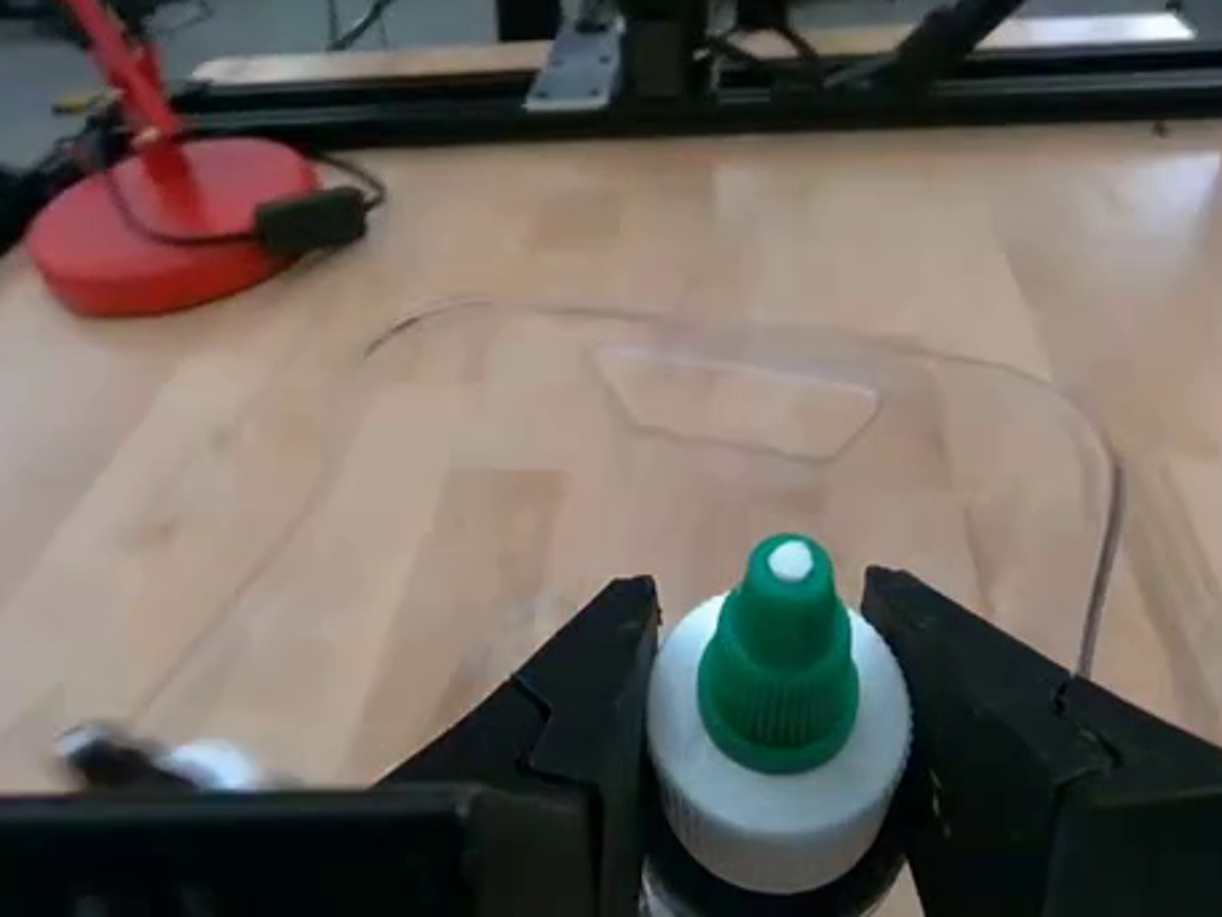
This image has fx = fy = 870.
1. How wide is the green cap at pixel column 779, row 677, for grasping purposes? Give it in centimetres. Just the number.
1.3
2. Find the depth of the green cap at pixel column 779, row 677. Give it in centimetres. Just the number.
7.7
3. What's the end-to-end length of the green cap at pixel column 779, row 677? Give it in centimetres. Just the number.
2.2
